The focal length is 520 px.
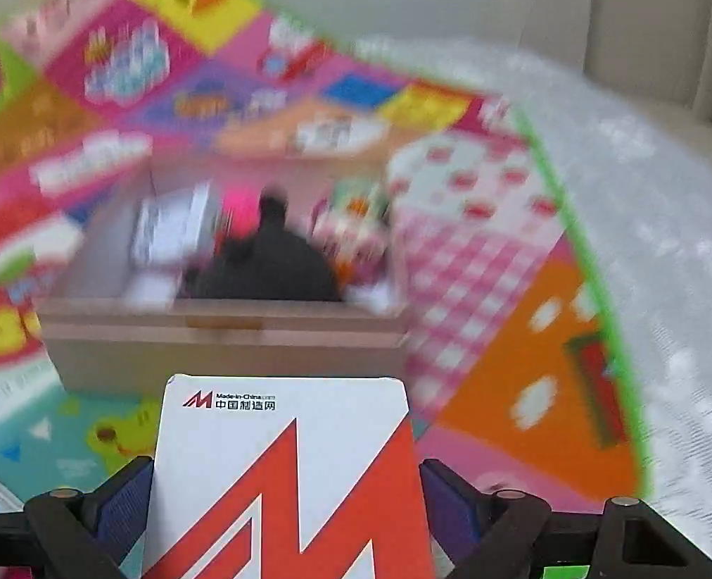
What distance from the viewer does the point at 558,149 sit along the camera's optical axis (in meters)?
0.597

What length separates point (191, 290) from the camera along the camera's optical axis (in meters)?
0.290

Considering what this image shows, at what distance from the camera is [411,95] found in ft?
2.271

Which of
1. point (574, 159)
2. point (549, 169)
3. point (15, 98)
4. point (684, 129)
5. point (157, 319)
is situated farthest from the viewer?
point (684, 129)

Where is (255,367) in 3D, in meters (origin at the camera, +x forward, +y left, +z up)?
(0.258, 0.050, -0.039)

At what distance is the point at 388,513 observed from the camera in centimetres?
11.5

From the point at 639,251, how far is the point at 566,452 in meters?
0.256

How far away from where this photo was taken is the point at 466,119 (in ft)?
2.074

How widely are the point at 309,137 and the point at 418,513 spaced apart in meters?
0.521

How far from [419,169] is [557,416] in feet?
1.021

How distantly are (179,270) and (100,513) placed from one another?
276 millimetres

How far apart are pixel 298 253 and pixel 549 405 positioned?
0.162m

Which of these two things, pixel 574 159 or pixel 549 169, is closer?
pixel 549 169

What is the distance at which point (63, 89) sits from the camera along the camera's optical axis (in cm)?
68.0

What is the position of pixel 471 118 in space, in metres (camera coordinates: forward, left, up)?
(0.630, -0.149, 0.216)

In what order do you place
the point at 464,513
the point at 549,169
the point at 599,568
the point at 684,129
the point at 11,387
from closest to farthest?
the point at 599,568 < the point at 464,513 < the point at 11,387 < the point at 549,169 < the point at 684,129

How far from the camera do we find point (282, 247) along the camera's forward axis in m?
0.281

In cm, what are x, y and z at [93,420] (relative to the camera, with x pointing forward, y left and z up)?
(26.2, 14.6, -7.2)

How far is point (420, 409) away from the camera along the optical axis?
0.277m

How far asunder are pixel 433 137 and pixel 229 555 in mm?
551

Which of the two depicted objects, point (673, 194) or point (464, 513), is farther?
point (673, 194)

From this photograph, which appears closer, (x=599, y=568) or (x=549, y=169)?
(x=599, y=568)

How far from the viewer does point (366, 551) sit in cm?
10.8
